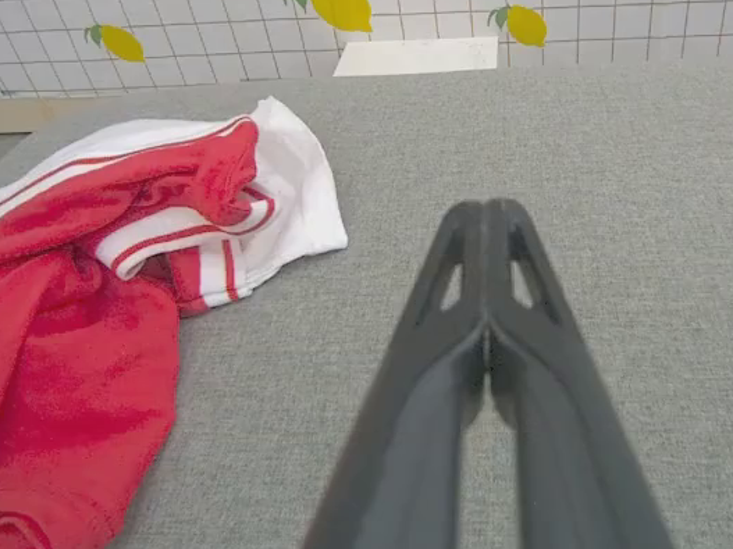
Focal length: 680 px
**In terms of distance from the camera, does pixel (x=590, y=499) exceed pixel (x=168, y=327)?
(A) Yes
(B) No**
(B)

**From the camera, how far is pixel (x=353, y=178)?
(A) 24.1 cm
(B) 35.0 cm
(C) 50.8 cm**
(B)

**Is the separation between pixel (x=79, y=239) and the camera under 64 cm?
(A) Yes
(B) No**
(A)

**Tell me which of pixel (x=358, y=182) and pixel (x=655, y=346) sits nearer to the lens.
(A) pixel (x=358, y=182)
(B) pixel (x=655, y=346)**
(B)

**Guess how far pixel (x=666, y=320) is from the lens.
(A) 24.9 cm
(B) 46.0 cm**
(A)

